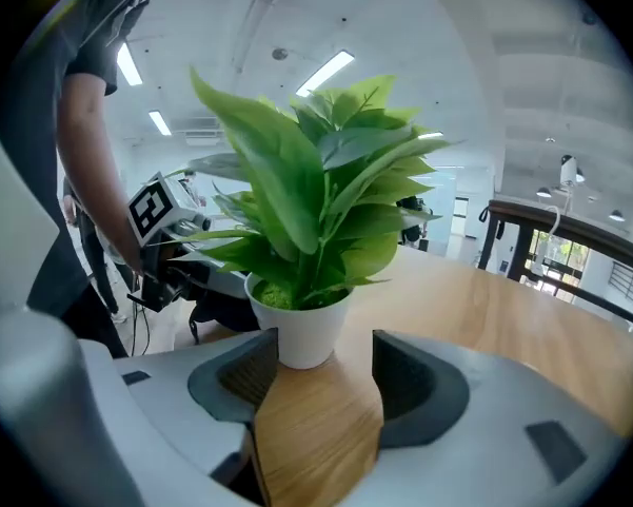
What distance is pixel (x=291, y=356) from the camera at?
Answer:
16.5 cm
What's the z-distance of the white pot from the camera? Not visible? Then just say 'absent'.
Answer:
15.5 cm
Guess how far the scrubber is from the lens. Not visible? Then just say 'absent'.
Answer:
absent
